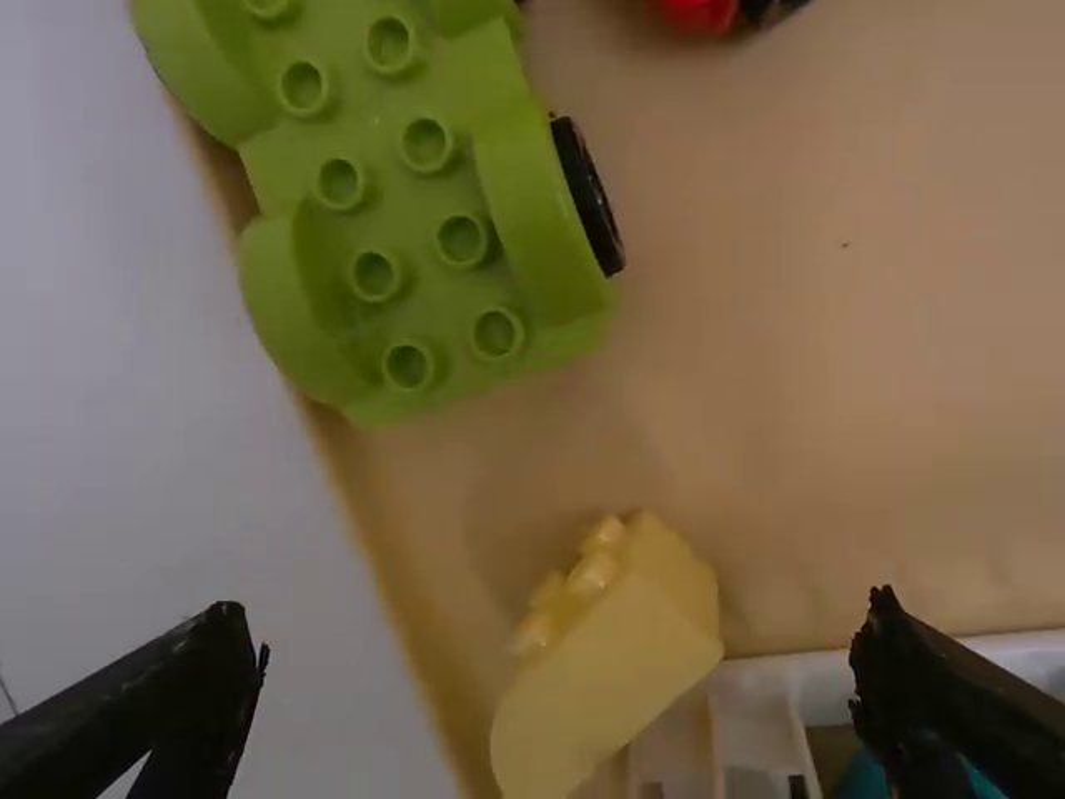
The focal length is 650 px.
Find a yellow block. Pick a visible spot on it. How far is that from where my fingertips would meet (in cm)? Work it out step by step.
Where the fingertips would meet: pixel (550, 641), depth ≈ 9.5 cm
Yellow block: pixel (624, 668), depth ≈ 11.5 cm
Forward = object depth − fingertip depth = 11.5 − 9.5 = 2.0 cm
Right of the fingertips ≈ 1.3 cm
Down from the fingertips ≈ 1.2 cm
Total distance = √(forward² + right² + down²) = √(2.0² + 1.3² + 1.2²) = 2.7 cm
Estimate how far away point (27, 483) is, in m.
0.164
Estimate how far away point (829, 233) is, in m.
0.116
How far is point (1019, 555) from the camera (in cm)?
12.0
